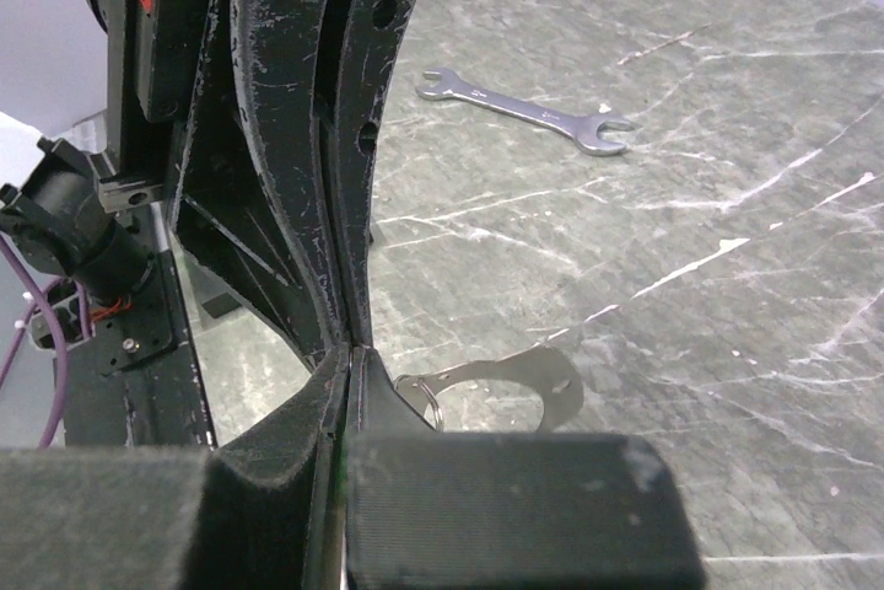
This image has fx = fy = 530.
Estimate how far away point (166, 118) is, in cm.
13.8
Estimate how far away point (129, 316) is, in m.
0.481
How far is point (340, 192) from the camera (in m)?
0.148
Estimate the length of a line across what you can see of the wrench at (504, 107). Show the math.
Real size ≈ 18.8 cm
Endpoints: (422, 86), (598, 132)
Size in the image = √((598 − 422)² + (132 − 86)²) = 182 px
